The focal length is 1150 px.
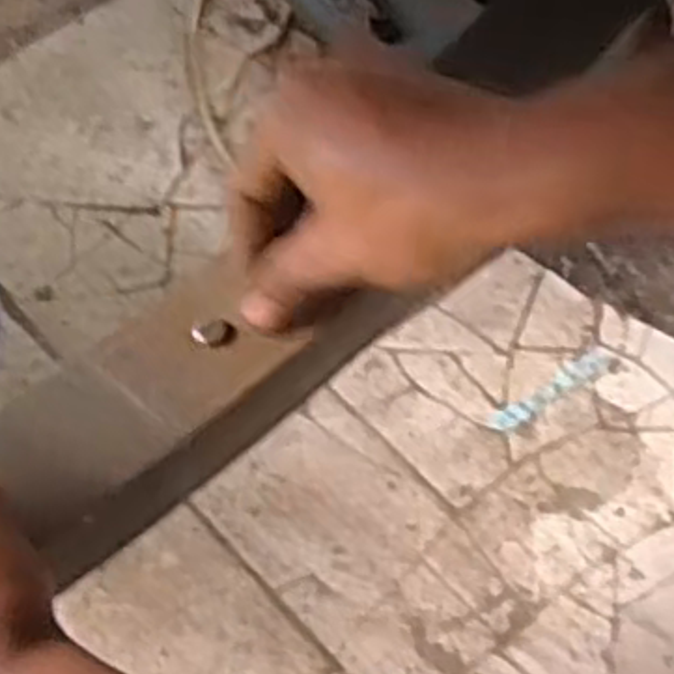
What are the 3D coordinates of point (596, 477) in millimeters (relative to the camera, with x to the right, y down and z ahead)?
(159, 86, 701)

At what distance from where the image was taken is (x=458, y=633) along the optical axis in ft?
2.102

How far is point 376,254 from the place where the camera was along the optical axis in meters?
0.396

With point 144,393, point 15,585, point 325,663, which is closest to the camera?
point 15,585

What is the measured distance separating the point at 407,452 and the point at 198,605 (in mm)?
162

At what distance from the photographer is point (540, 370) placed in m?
0.754

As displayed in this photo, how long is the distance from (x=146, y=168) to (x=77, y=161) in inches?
2.00

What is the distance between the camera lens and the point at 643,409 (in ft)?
2.409

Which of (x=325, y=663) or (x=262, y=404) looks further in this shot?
(x=325, y=663)

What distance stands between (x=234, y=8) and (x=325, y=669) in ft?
1.808

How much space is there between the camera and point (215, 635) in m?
0.646

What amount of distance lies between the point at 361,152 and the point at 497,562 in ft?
1.149

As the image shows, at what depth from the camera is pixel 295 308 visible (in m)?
0.459

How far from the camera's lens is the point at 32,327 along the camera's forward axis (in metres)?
0.774

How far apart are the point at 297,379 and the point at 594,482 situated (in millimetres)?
297

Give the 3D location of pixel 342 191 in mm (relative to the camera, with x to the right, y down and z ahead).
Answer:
(2, -49, 396)

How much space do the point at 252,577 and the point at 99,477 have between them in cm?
26.7

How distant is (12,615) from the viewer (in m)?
0.339

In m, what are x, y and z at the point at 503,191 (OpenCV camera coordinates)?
(0.052, -0.045, 0.372)

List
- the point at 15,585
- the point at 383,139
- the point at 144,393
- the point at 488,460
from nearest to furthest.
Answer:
the point at 15,585 < the point at 383,139 < the point at 144,393 < the point at 488,460

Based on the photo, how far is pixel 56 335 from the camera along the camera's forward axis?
0.770 metres

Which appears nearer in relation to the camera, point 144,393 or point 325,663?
point 144,393

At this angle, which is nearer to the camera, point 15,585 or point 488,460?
point 15,585
